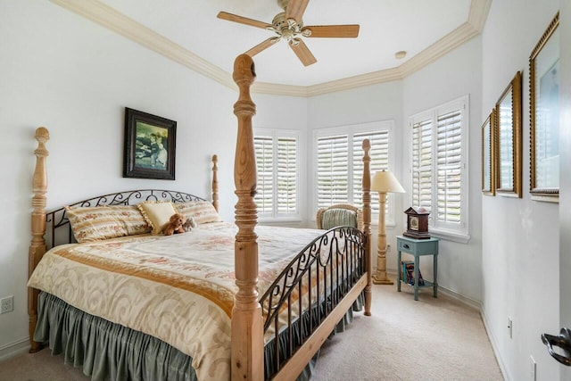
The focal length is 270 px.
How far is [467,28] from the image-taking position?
9.48ft

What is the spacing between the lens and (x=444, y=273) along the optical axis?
3219 mm

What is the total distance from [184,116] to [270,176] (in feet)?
5.45

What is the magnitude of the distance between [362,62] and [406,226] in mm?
2349

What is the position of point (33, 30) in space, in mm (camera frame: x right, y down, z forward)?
(-2045, -1296, 2172)

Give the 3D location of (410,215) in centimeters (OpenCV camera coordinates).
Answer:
(157, 31, 335)

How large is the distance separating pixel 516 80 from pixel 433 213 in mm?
2114

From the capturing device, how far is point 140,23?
2855 mm

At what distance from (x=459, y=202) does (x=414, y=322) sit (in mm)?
1429

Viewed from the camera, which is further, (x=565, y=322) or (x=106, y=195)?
(x=106, y=195)

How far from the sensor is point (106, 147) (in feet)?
8.77

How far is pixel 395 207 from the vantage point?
3.95 m

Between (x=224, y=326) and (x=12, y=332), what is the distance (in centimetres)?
218

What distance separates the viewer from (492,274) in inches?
87.2

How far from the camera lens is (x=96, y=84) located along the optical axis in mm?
2578

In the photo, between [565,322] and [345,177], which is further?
[345,177]

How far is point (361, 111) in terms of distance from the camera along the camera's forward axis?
4.24m

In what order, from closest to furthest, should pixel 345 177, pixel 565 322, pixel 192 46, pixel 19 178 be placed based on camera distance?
pixel 565 322
pixel 19 178
pixel 192 46
pixel 345 177

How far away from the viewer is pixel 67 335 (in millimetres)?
1815

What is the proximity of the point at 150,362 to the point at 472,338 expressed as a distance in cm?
248

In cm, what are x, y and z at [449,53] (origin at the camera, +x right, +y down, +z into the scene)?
(195, -164, 319)

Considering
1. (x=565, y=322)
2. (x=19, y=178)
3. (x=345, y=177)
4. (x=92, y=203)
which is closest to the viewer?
(x=565, y=322)
